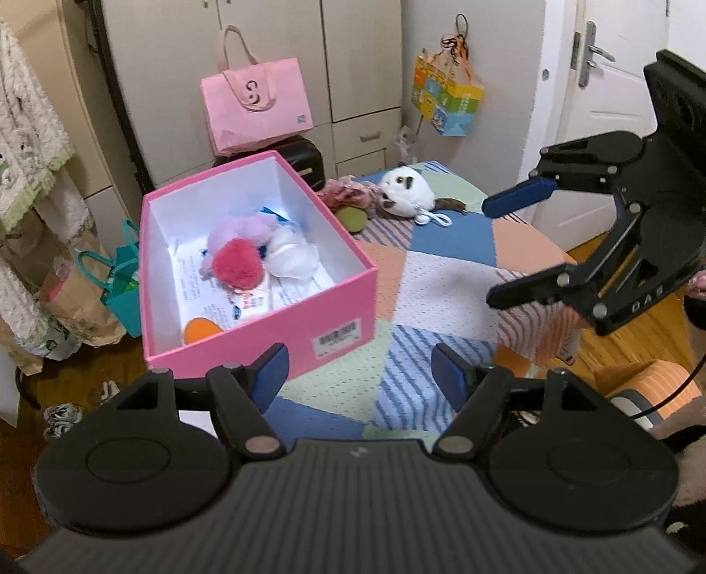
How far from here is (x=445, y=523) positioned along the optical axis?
0.038 metres

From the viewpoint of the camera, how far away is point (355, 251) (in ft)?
0.967

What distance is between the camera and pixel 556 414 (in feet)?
0.209

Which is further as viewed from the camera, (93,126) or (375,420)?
(93,126)

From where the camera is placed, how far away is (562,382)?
0.080 metres

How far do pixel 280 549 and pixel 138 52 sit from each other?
3.690 feet

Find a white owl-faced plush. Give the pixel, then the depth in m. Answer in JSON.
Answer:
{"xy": [406, 190], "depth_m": 0.453}

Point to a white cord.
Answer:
(435,219)

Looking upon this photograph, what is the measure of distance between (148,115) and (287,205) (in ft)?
2.460

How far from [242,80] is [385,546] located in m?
1.078

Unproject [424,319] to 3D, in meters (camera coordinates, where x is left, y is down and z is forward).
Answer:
(-0.076, 0.053, 0.366)

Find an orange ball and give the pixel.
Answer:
(203, 330)

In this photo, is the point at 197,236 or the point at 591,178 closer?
the point at 591,178

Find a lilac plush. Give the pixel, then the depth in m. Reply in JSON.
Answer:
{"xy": [241, 232], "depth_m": 0.389}

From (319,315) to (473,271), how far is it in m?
0.237

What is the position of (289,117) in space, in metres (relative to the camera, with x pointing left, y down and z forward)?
(0.209, -0.483, 0.932)

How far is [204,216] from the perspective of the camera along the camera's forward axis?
0.450 meters

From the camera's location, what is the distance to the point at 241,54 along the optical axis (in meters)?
0.836

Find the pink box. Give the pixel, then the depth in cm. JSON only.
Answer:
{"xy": [309, 309], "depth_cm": 25.7}

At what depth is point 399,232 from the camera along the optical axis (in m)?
0.474

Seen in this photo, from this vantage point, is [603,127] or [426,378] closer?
[426,378]

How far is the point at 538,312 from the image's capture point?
13.47 inches

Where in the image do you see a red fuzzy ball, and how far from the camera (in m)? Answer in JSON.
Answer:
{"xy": [238, 265], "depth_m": 0.360}
